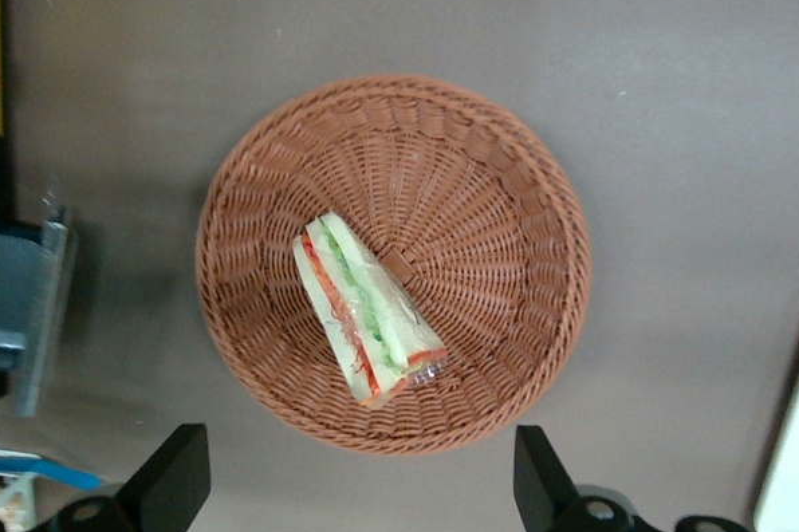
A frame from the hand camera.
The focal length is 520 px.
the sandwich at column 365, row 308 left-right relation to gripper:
Left.
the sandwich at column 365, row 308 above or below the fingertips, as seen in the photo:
Above.
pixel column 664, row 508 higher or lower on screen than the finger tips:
Lower.
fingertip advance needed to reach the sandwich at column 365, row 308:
191 millimeters.
